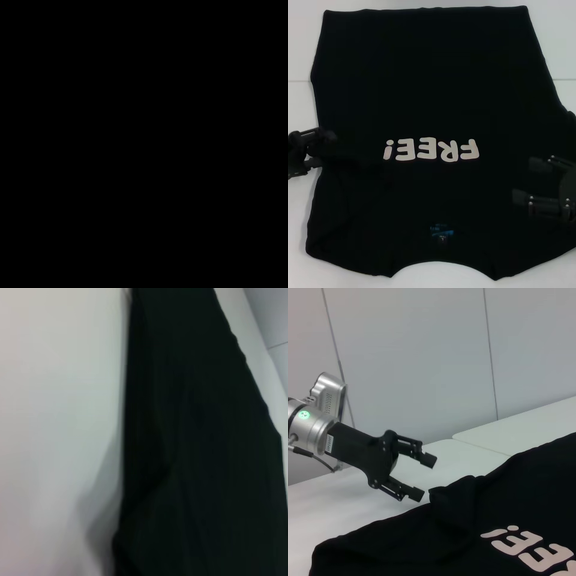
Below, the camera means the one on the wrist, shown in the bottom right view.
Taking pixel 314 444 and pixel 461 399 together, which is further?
pixel 461 399

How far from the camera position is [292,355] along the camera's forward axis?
783mm

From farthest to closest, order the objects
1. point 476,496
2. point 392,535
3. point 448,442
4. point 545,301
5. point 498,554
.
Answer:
point 545,301 → point 448,442 → point 476,496 → point 392,535 → point 498,554

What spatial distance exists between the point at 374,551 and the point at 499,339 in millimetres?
710

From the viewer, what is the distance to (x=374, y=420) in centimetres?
87.9

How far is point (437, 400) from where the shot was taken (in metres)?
0.938

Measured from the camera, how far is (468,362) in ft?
3.126

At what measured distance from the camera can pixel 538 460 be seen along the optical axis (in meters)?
0.644

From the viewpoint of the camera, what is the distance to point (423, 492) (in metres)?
0.549

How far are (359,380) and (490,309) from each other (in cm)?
39.0

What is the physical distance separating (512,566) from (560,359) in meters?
0.841

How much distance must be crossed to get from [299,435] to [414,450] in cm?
16.2

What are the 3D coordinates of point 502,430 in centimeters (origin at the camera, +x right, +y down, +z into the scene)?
(17.5, -0.4, 89.6)

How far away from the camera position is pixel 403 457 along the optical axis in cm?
82.1

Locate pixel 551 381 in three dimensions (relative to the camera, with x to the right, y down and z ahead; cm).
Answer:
(35.5, -15.1, 107.7)

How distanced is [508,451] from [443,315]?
1.270 ft

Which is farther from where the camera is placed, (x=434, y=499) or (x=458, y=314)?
(x=458, y=314)

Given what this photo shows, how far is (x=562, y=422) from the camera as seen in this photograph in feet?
2.869

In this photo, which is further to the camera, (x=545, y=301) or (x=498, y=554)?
(x=545, y=301)

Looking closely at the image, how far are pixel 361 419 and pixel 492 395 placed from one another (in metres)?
0.369

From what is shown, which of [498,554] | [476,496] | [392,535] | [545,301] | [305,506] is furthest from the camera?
[545,301]

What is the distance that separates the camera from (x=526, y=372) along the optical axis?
1034 millimetres

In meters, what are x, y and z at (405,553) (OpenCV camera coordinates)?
(-0.031, 0.141, 0.426)
